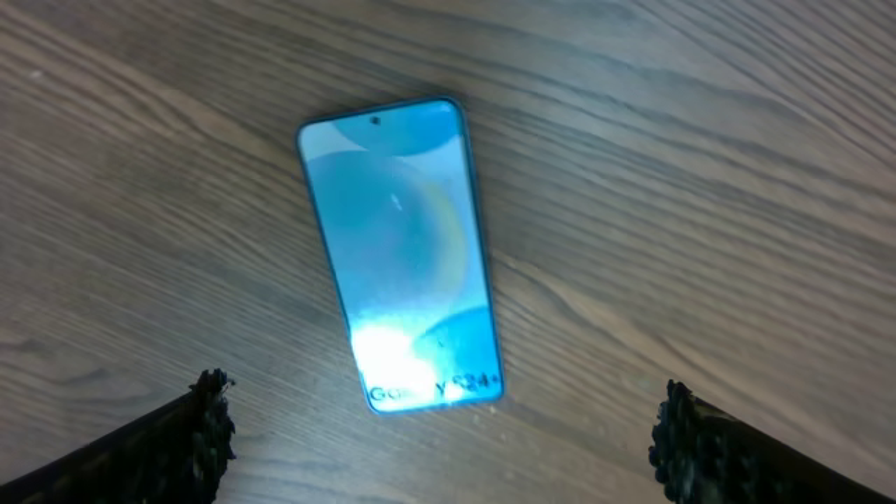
For the fingertips to be even with the phone @ <387, 160>, the arm must advance 0.129 m.
Taken left-right from the claw, the phone @ <387, 160> is located 0.027 m left.
To point straight at the phone @ <387, 160>, the robot's hand shifts in its camera picture up.
